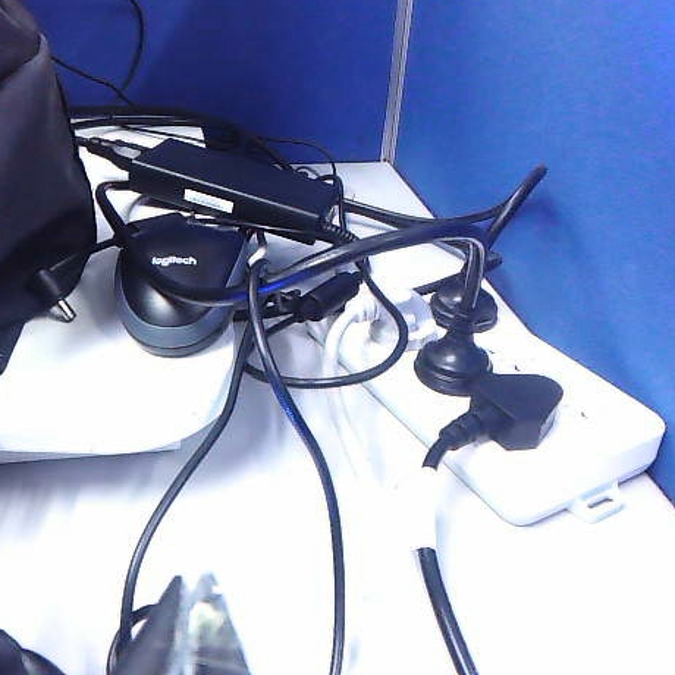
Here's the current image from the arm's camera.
After a 180-degree roll of the camera about its lens axis, is the white power strip near (536, 483) pictured to the right or left of the black power adapter near (238, 182)? left
If a tool sweeps the black power adapter near (238, 182) leftward in the camera image, does the black power adapter near (238, 182) get closer to the white power strip near (536, 483)? no
When adding a border on one side to centre the Logitech mouse near (160, 314), which side gets the border, left or right? left
